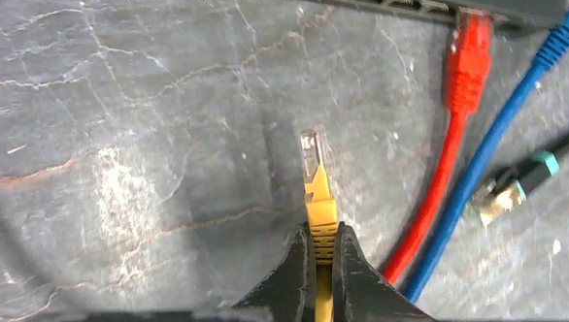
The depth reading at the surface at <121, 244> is 0.145 m.
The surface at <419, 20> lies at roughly 0.160 m from the camera.
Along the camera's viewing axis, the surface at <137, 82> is 0.144 m out.
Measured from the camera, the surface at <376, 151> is 0.159 m away.
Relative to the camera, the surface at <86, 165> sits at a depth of 0.142 m.
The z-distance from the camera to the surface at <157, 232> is 0.147 m.
